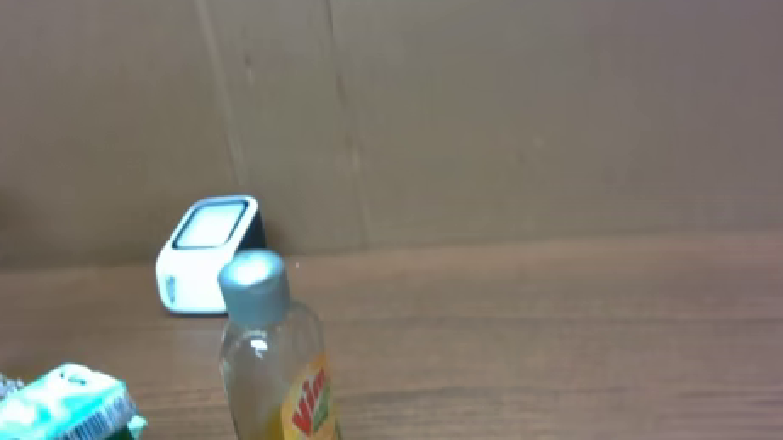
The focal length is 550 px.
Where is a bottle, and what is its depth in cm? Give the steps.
Pixel: (274, 372)
Endpoints: (232, 414), (330, 392)
Apparent size = sqrt((330 - 232)^2 + (414 - 392)^2) = 100 px
Physical size ≈ 4.9 cm
Distance from the camera = focal length * physical size / apparent size = 550 * 4.9 / 100 = 26.9 cm
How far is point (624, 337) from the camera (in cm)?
41.6
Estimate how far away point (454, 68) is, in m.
0.543
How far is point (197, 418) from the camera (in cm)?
42.0
